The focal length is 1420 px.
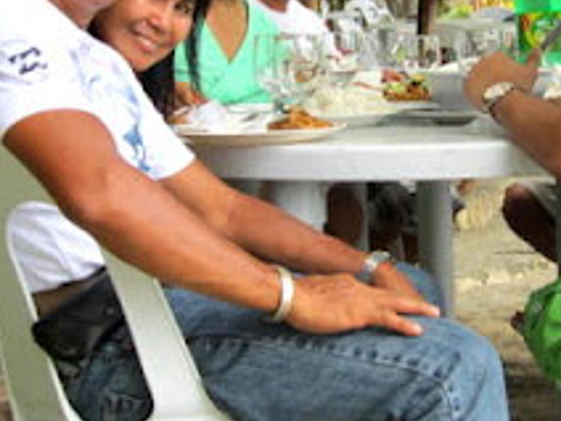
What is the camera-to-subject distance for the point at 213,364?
2128mm

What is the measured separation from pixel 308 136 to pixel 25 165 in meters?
0.62

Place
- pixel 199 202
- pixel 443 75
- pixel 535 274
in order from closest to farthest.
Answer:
pixel 199 202
pixel 443 75
pixel 535 274

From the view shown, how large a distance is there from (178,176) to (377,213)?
2030mm

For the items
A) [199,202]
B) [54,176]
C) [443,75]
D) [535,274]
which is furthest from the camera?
[535,274]

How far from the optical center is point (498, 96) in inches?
99.9

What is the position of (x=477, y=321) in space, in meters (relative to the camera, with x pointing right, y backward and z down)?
(0.76, -5.45, 0.43)

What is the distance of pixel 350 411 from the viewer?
6.79 feet

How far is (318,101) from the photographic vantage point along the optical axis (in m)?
3.31

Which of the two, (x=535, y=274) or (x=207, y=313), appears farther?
(x=535, y=274)

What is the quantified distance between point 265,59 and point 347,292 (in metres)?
0.93

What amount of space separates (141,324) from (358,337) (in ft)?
1.03

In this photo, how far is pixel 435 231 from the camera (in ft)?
12.3

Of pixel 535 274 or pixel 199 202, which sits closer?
pixel 199 202

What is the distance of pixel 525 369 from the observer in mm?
4714

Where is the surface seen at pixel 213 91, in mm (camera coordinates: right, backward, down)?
(-175, -3719, -312)

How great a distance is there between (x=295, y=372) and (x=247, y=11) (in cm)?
224

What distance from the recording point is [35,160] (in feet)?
6.62

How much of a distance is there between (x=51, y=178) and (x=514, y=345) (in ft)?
11.0

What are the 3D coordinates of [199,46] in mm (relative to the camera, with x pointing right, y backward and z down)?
(-213, -3762, -435)

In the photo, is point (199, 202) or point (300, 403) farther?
point (199, 202)

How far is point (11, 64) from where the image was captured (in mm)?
2066

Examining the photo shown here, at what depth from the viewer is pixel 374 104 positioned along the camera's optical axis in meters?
3.31
